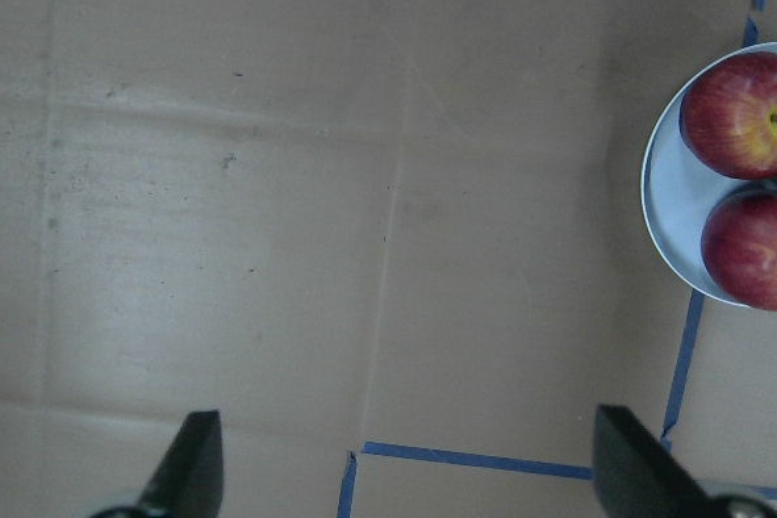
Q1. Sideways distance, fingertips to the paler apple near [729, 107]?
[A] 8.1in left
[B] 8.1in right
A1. [B] 8.1in right

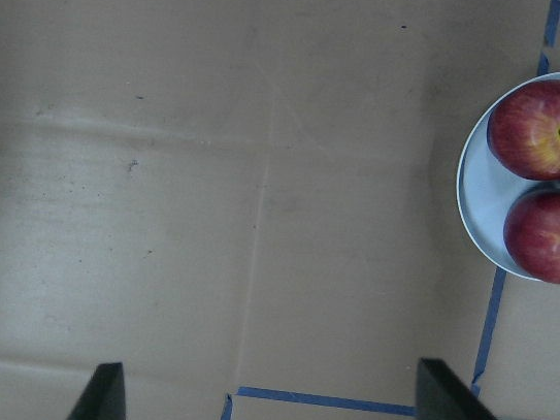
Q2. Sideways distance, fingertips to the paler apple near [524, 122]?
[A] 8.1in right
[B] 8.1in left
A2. [A] 8.1in right

